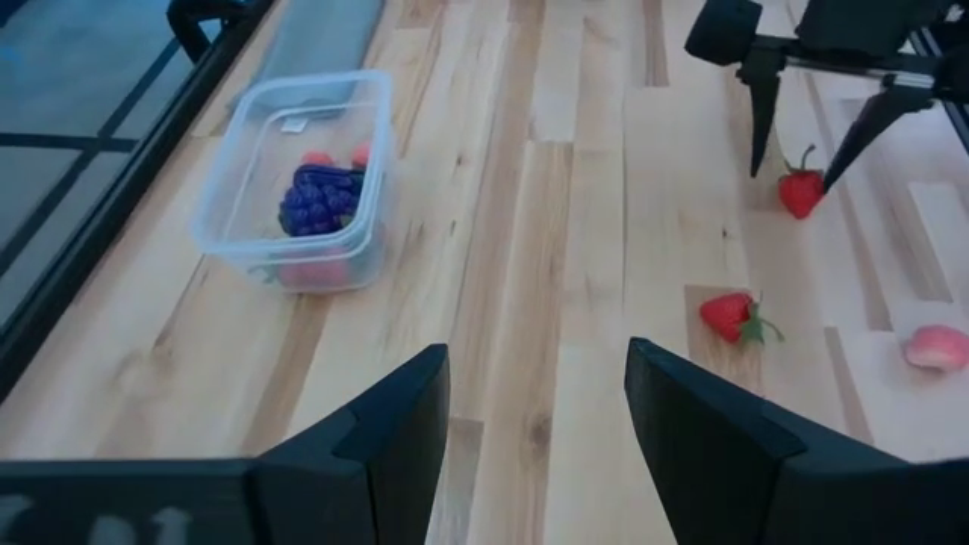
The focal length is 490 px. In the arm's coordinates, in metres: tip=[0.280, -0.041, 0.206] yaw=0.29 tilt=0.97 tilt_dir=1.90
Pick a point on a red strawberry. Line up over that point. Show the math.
Red strawberry: at (803, 182)
Spot straight below the gripper: (528, 526)
Error right in the picture: about 0.217 m
Error up in the picture: about 0.224 m
Picture right, in the arm's axes = (cos(yaw), sin(yaw)) = (cos(0.29), sin(0.29)) = (0.958, 0.286)
Picture up, in the arm's axes = (-sin(yaw), cos(yaw)) = (-0.286, 0.958)
Move = error right * picture right + error up * picture up = 0.217 * (0.958, 0.286) + 0.224 * (-0.286, 0.958) = (0.144, 0.277) m
Goal = tip + move = (0.280, -0.041) + (0.144, 0.277) = (0.424, 0.236) m
Distance to move = sqrt(0.144^2 + 0.277^2) = 0.312 m
Lined up to begin with (within 0.02 m)? 0.312 >= 0.02, so no
